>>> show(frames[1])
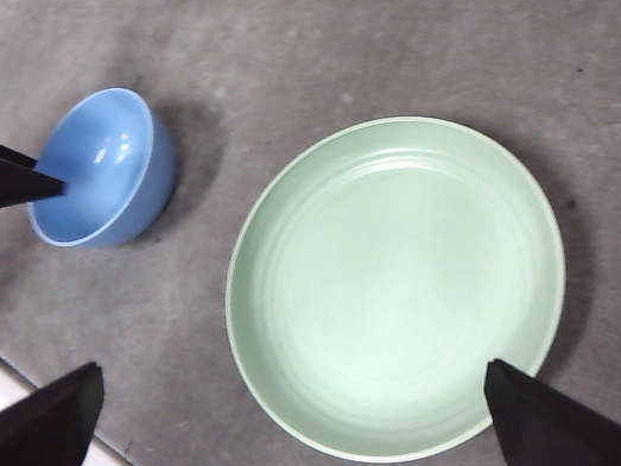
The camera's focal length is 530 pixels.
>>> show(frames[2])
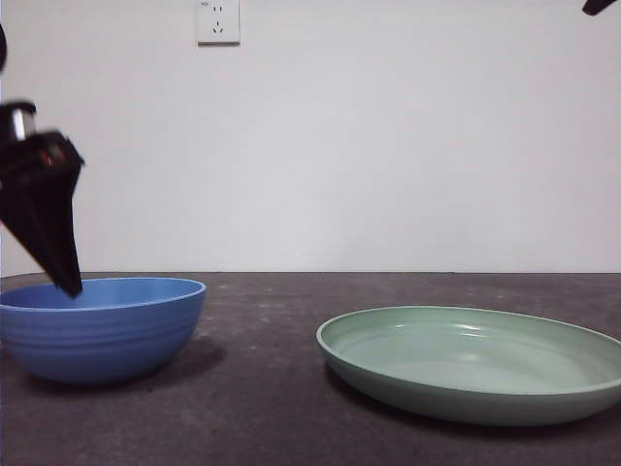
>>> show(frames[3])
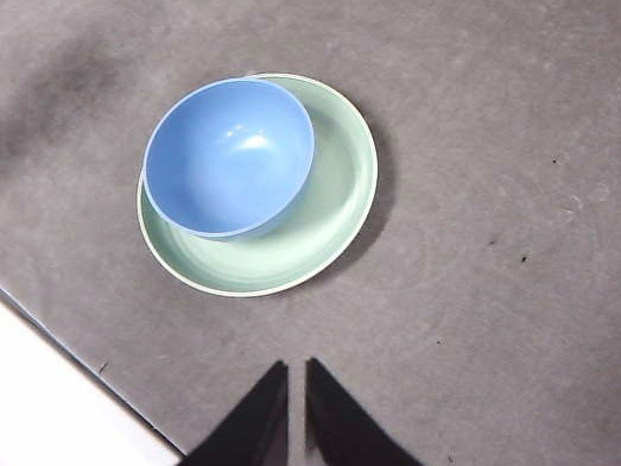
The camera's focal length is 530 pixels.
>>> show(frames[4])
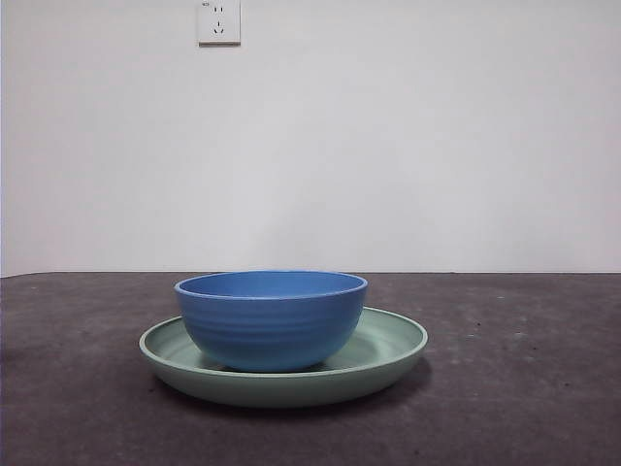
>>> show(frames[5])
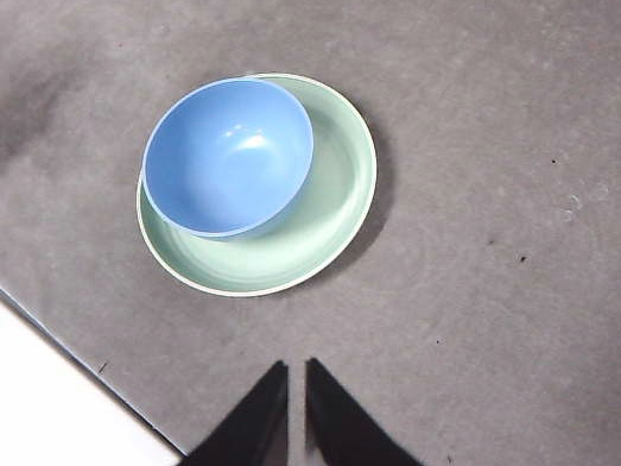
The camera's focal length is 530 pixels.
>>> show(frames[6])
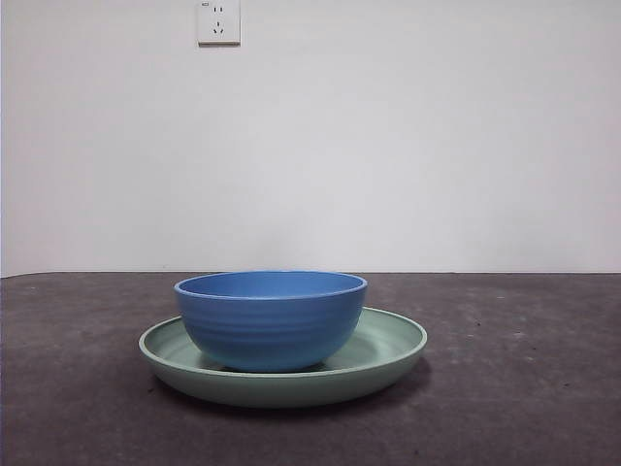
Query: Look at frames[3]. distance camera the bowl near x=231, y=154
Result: 18.1 inches.
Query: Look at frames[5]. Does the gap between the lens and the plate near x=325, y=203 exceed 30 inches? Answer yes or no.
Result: No.
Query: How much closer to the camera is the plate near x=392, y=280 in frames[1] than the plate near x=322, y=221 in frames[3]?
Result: 4.1 inches.
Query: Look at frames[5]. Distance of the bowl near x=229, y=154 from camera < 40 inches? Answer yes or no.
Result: Yes.
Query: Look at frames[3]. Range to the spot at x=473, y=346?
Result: 14.7 inches.
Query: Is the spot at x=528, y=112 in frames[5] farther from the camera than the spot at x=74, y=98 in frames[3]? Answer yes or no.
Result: No.
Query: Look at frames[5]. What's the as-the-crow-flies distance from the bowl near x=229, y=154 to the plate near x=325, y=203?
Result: 3.8 inches.
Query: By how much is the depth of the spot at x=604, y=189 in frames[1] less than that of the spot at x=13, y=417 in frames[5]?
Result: 5.1 inches.
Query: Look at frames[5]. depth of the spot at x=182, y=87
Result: 20.5 inches.
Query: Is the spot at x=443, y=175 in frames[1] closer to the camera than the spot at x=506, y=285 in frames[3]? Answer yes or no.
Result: Yes.
